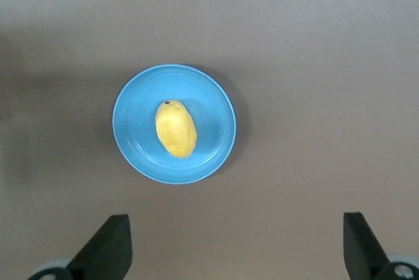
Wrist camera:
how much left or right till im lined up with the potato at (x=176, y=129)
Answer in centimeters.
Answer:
left by 11.0 centimeters
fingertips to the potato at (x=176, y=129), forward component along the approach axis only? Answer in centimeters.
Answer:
36.2 centimeters
